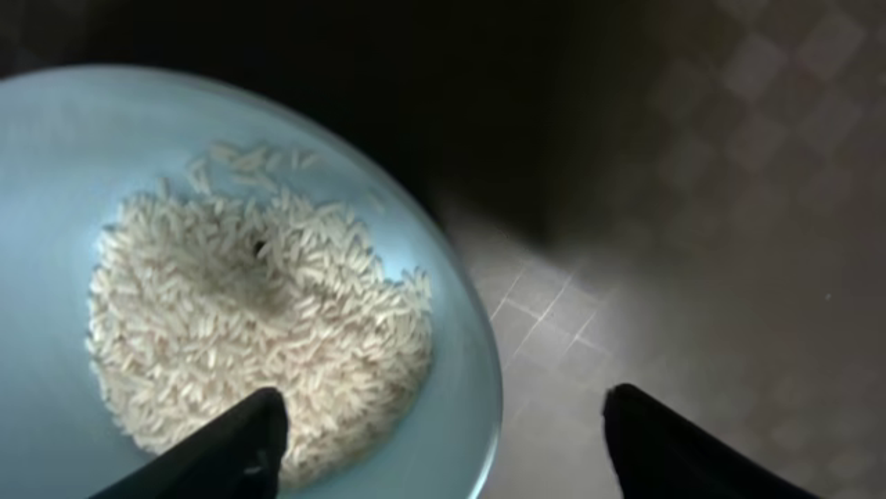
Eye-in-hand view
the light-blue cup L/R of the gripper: left
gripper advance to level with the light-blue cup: 1.1cm
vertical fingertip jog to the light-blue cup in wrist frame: up 5.7cm
